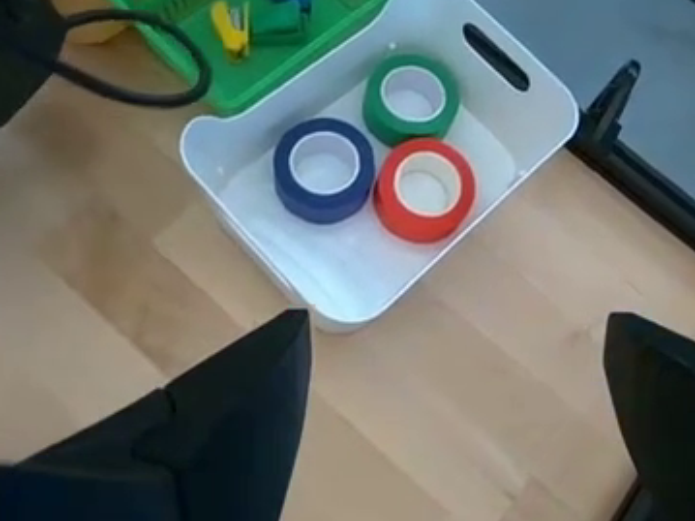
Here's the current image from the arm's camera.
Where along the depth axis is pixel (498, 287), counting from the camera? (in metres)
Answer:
0.396 metres.
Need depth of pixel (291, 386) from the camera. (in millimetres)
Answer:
93 millimetres.
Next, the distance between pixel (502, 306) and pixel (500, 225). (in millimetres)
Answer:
55 millimetres.
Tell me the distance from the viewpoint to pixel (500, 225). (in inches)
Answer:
16.1 inches.
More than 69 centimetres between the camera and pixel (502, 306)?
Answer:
No.
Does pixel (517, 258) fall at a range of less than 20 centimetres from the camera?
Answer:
No.
